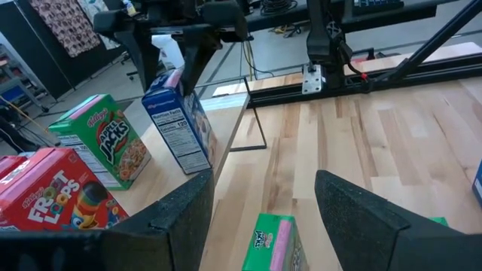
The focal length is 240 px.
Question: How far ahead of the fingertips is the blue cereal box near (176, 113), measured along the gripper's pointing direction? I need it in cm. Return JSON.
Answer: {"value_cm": 17.3}

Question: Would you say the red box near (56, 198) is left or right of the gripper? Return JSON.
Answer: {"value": "left"}

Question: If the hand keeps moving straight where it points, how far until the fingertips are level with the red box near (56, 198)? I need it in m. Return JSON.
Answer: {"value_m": 0.081}

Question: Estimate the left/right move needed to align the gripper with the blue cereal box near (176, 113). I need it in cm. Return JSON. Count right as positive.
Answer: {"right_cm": -8.6}

